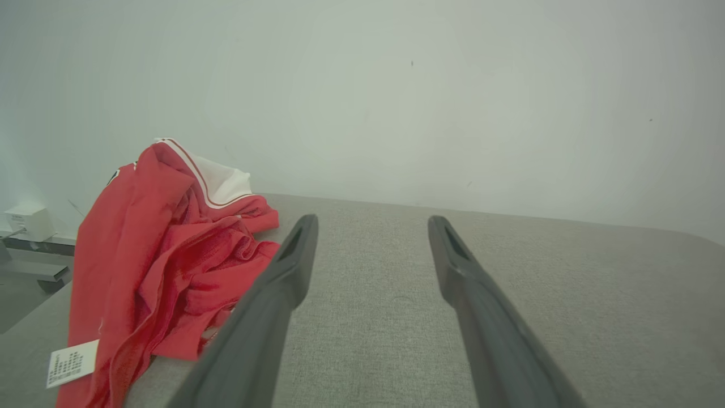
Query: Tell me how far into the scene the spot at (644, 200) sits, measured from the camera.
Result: 0.671 m
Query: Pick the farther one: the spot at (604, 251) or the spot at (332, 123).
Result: The spot at (332, 123)
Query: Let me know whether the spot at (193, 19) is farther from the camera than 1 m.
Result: No
